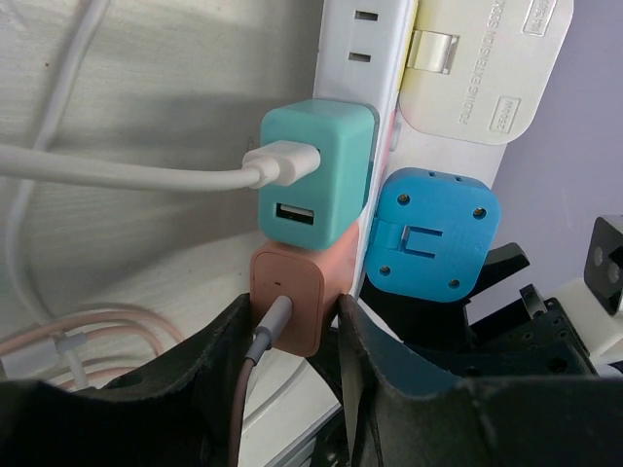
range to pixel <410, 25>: 13.6 cm
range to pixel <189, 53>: 13.3 cm
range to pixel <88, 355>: 14.7 cm
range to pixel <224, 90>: 14.9 cm
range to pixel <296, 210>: 11.5 cm
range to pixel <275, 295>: 12.9 cm
